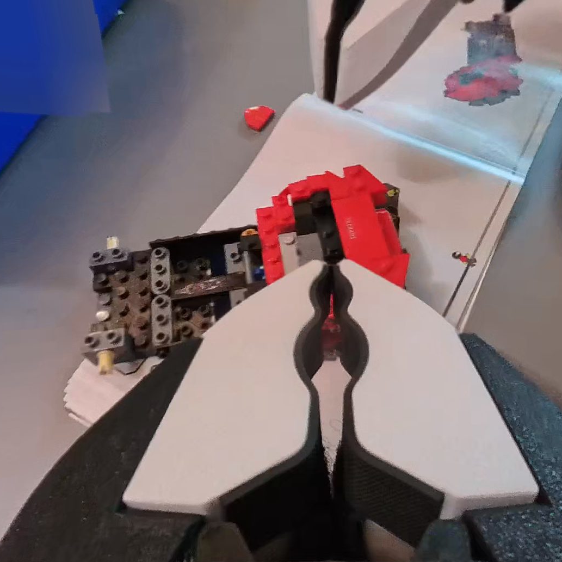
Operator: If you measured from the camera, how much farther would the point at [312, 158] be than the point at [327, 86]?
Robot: Approximately 6.6 centimeters
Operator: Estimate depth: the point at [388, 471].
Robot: Approximately 6.5 centimeters
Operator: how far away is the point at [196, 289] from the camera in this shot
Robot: Approximately 19.0 centimeters
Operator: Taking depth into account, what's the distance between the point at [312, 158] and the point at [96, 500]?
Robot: Approximately 19.3 centimeters
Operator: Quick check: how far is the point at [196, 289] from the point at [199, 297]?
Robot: Approximately 0.4 centimeters
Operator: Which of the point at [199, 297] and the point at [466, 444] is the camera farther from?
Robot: The point at [199, 297]
